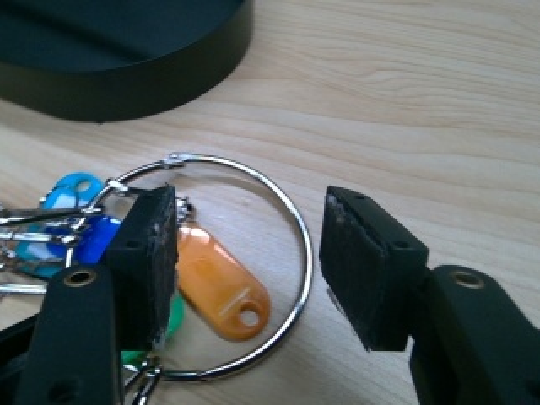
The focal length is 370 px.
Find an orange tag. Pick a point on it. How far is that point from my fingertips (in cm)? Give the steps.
Where the fingertips would meet: pixel (249, 223), depth ≈ 11.2 cm
Orange tag: pixel (221, 291), depth ≈ 12.6 cm
Forward = object depth − fingertip depth = 12.6 − 11.2 = 1.4 cm
Right of the fingertips ≈ -0.8 cm
Down from the fingertips ≈ 2.4 cm
Straight-line distance = √(forward² + right² + down²) = √(1.4² + (-0.8)² + 2.4²) = 2.9 cm
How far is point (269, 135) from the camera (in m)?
0.17
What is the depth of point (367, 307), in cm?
7.6
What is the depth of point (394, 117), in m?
0.17
